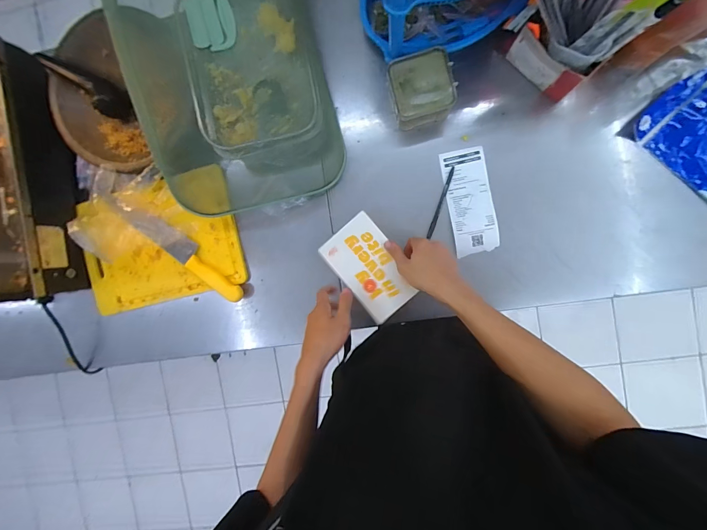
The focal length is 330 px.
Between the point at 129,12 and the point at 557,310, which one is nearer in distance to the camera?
the point at 129,12

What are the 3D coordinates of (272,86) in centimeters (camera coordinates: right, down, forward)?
(-14.7, -32.6, 60.6)

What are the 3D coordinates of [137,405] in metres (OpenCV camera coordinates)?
(-1.039, 0.676, 1.592)

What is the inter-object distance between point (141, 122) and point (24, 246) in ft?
1.012

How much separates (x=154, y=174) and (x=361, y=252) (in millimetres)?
412

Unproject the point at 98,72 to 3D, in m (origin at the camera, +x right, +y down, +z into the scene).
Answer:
(-0.499, -0.377, 0.648)

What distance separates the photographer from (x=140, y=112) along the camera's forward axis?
517mm

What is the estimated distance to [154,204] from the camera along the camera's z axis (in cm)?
63.5

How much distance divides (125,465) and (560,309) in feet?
7.038

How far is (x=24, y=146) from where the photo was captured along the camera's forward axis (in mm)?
587

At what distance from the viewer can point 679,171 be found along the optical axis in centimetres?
57.1

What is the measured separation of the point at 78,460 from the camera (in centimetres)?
159.1

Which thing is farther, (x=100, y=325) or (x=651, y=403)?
(x=651, y=403)

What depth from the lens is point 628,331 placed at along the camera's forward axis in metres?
1.391

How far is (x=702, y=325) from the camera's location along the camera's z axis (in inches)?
53.15

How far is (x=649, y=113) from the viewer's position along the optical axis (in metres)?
0.568

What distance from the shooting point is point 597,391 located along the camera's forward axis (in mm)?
373

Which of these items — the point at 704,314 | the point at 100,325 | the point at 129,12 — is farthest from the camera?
the point at 704,314

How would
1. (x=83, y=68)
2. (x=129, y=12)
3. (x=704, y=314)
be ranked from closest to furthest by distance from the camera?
(x=129, y=12), (x=83, y=68), (x=704, y=314)

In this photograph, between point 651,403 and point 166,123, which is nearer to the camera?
point 166,123

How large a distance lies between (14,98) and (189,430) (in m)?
1.522

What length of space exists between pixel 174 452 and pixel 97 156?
4.935 ft

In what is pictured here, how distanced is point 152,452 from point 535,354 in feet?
6.122
